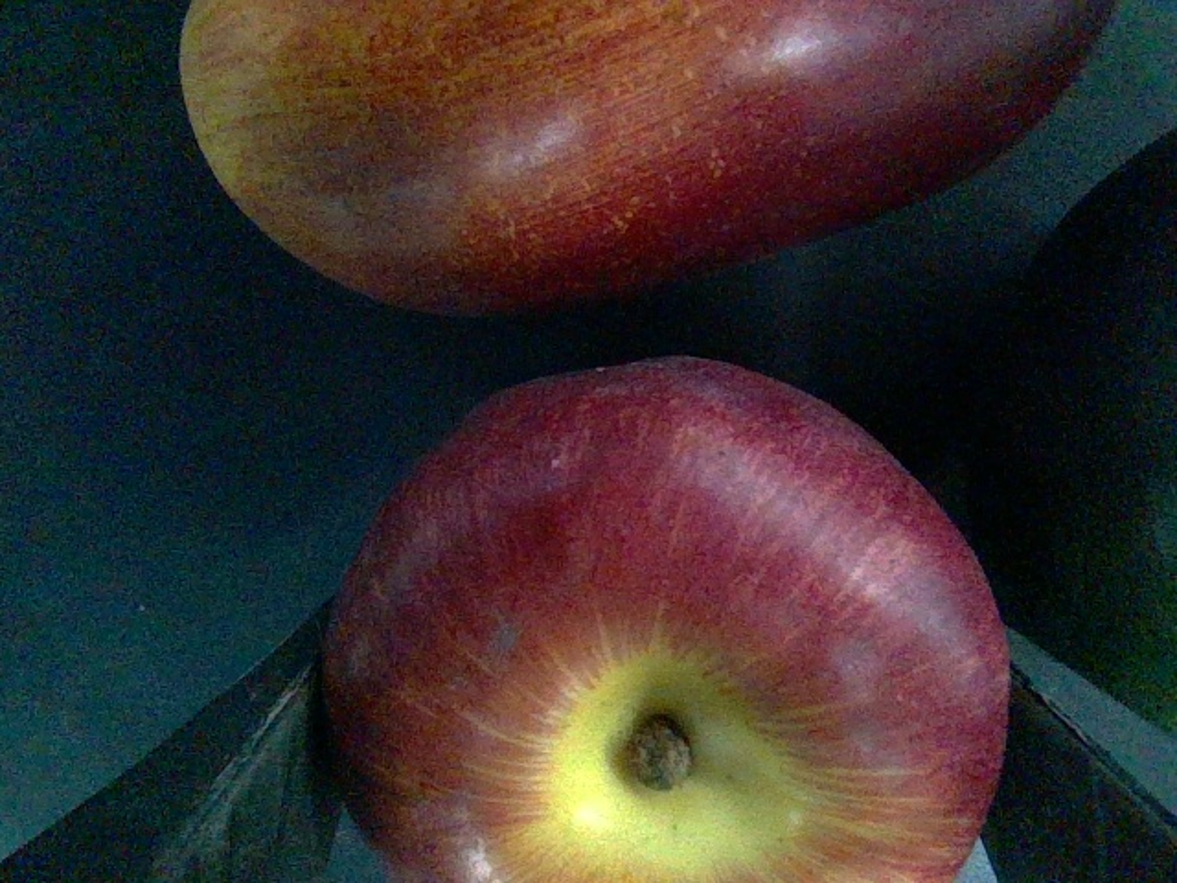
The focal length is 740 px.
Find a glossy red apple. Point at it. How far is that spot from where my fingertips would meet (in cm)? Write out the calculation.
Where the fingertips would meet: pixel (646, 615), depth ≈ 10.0 cm
Glossy red apple: pixel (659, 633), depth ≈ 6.3 cm
Ahead = object depth − fingertip depth = 6.3 − 10.0 = -3.7 cm
Right of the fingertips ≈ -0.2 cm
Down from the fingertips ≈ -0.7 cm
Straight-line distance = √(ahead² + right² + down²) = √((-3.7)² + (-0.2)² + (-0.7)²) = 3.8 cm
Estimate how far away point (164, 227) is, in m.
0.14
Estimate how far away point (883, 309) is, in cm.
13.0
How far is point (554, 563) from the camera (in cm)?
6.3
